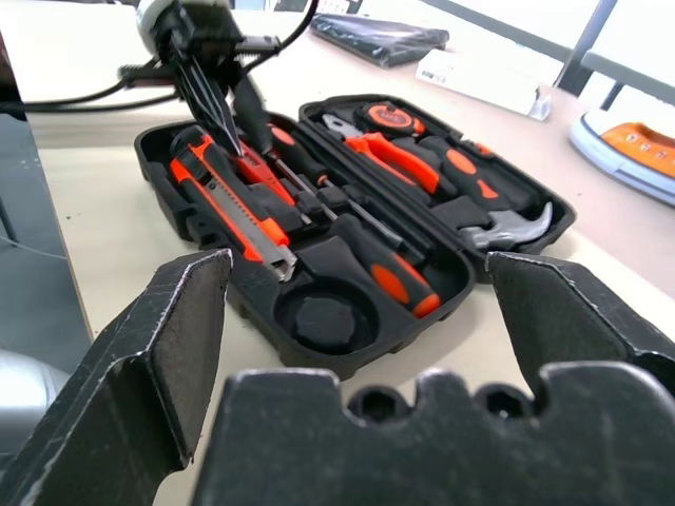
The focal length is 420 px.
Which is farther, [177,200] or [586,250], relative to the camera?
[586,250]

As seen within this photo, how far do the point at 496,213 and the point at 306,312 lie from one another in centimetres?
19.1

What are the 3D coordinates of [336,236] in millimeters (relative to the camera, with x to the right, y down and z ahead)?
(2, -10, 273)

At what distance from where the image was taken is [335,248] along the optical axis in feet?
0.867

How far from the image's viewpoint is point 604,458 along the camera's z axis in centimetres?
4.1

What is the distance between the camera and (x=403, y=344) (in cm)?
22.5

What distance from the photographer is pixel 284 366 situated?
0.712 feet

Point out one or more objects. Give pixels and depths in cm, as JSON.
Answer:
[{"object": "hammer", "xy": [516, 227], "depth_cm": 32.3}, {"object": "screwdriver", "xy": [384, 270], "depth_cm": 25.7}, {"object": "tape measure", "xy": [384, 111], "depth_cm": 42.0}]

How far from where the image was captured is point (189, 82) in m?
0.270

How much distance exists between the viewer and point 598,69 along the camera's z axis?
0.754m

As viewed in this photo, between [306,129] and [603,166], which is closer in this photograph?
[306,129]

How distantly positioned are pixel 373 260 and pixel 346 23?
0.537 m

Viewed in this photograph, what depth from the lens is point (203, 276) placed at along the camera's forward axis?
0.082 metres

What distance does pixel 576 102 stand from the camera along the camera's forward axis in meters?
0.672

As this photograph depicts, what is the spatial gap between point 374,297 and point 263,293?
2.50 inches

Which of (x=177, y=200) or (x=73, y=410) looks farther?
(x=177, y=200)

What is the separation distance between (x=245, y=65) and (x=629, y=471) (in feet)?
1.022

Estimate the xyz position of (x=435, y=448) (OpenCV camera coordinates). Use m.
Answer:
(0.010, 0.020, 0.042)
